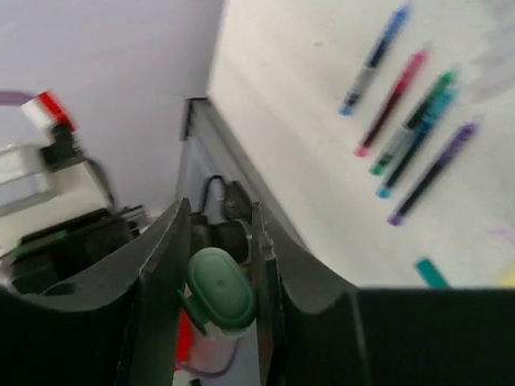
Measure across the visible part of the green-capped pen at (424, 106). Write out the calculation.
Physical size ≈ 11.7 cm
Endpoints: (374, 174), (455, 67)
Size in the image = √((455 - 374)² + (174 - 67)²) = 134 px
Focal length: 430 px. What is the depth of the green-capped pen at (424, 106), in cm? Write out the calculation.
Distance = focal length · physical size / size in the image = 430 · 11.7 / 134 = 37.5 cm
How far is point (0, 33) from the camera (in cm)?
62.0
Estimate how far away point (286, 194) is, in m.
0.550
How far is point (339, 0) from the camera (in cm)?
42.9
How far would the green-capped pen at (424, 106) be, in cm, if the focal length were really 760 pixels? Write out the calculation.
Distance = focal length · physical size / size in the image = 760 · 11.7 / 134 = 66.4 cm
